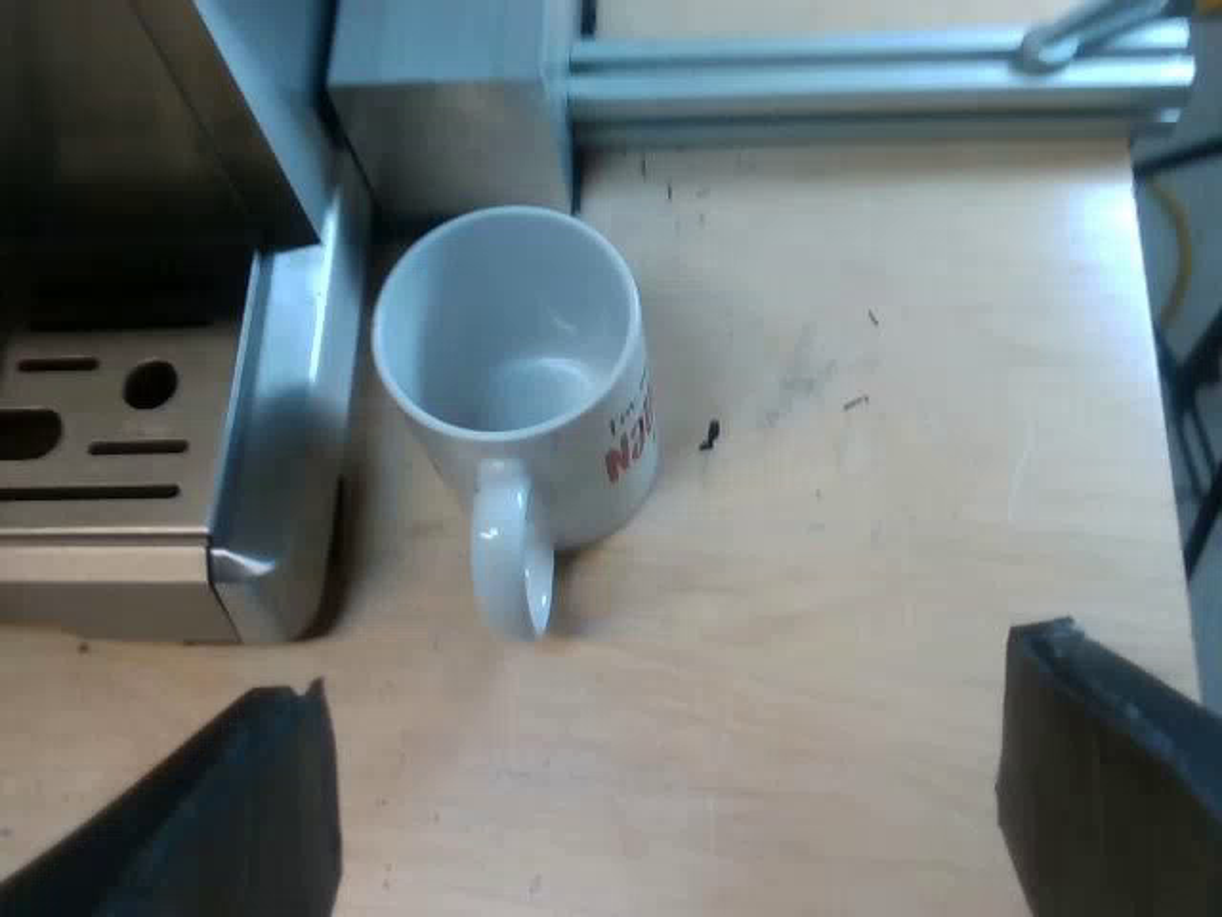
In the picture, would the drip tray at column 277, row 478 be moved right or left to get to the mug?
[A] left
[B] right
Answer:
[B] right
Is the width of the mug smaller than 4 centimeters?
[A] No
[B] Yes
Answer:
[A] No
